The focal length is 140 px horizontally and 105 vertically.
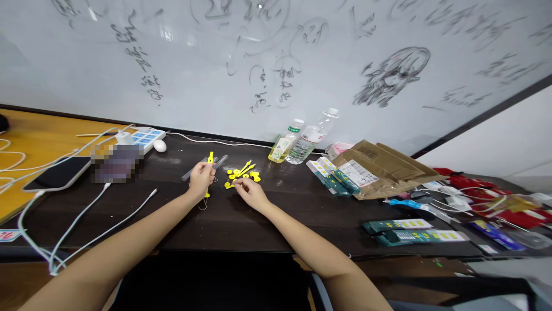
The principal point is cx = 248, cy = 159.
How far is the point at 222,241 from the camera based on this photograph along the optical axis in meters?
0.32

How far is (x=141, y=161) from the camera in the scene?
18.33 inches

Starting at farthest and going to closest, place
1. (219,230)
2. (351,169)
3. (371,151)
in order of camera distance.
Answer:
(351,169) → (371,151) → (219,230)

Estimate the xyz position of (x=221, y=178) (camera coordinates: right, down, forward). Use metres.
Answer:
(-0.092, 0.088, 0.480)

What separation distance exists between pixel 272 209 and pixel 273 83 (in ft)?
1.79

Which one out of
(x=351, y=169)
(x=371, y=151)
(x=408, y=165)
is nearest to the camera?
(x=408, y=165)

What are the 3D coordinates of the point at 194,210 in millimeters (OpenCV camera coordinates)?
(-140, 181, 371)

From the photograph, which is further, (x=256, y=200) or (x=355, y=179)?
(x=355, y=179)

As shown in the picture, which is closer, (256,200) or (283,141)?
(256,200)

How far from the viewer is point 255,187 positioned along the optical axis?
1.210 ft

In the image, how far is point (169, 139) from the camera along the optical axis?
0.62 meters

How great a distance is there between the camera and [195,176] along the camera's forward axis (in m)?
0.36

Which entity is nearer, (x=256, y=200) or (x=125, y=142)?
(x=256, y=200)

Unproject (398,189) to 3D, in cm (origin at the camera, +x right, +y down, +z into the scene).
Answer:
(50.2, 13.4, 47.0)

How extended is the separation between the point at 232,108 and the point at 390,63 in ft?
1.82

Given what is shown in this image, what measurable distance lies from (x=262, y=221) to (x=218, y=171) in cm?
25.2

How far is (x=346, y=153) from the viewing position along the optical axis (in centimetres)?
58.0

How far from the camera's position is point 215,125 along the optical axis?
644 mm

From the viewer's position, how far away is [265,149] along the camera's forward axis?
69.2cm

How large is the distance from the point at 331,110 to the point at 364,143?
8.60 inches

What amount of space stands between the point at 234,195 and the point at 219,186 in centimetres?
6.1

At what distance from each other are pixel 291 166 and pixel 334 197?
0.768 feet

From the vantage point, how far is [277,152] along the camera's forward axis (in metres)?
0.57
